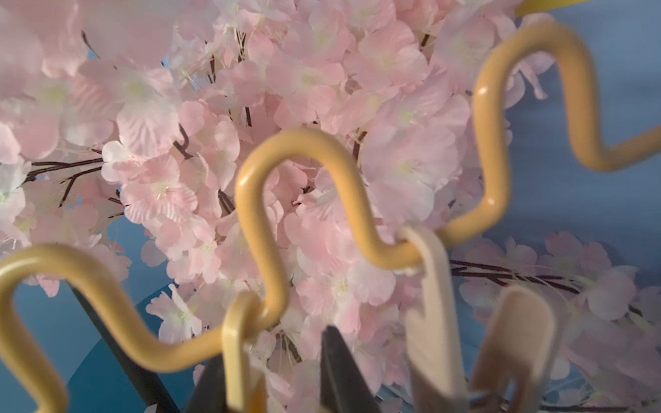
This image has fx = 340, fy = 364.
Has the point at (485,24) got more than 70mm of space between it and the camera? Yep.
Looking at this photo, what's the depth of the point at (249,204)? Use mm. 84mm.
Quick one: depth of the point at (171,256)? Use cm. 23.6cm.
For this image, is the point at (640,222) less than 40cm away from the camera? Yep.
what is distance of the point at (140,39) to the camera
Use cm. 9.5cm.
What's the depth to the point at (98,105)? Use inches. 4.1in.
